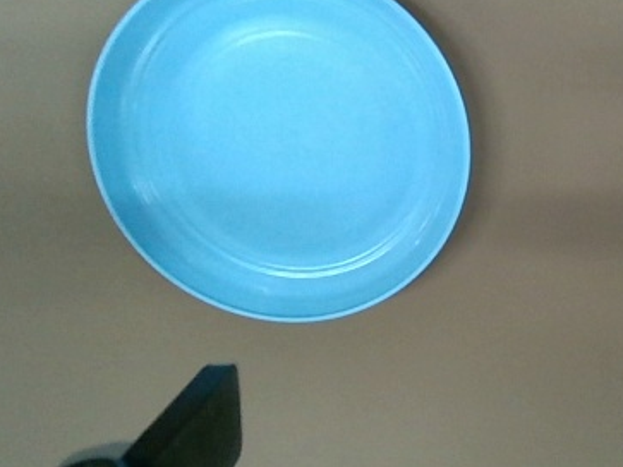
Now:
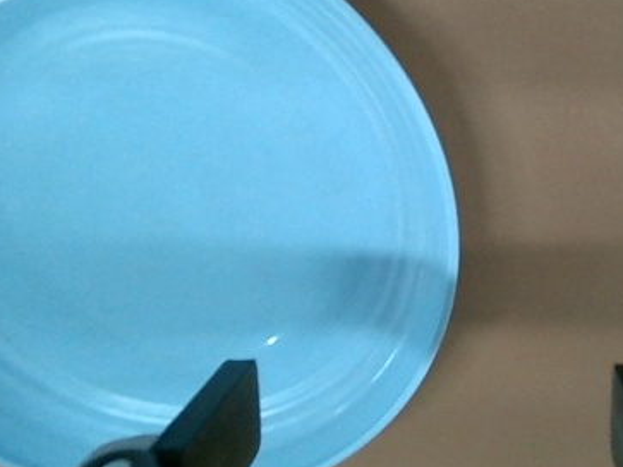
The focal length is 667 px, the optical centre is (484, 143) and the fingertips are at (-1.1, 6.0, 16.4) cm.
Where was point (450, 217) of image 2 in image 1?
[460, 160]
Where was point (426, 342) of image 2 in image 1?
[435, 241]
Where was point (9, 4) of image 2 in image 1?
[213, 16]
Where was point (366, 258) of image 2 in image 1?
[408, 187]
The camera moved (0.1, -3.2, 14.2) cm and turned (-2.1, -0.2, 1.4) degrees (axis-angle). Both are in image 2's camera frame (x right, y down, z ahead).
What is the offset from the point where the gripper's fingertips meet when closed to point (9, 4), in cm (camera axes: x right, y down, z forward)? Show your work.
In image 1: (213, 16)
Lens distortion: small
Corrected for the turn = (213, 16) rotated by (2.1, 0.2, -1.4) degrees = (210, -3)
Shift in x = 210 − 9 = 201 px
Pixels from centre = 210 − 484 = -274 px
Depth = (focal length × move right − pixels from centre × move ahead) ÷ shift = (667 × 0.1 − (-274) × 14.2) ÷ 201 = (66.7 − (-3890.8)) ÷ 201 = 3957.5 ÷ 201 = 19.7 cm
Right of the camera ≈ -14.2 cm
Down from the camera ≈ -4.2 cm
From the fingertips = (right, down, depth) − fingertips = (-14.2, -4.2, 19.7) − (-1.1, 6.0, 16.4) = (-13.1, -10.2, 3.3) cm
Between the fingers? no
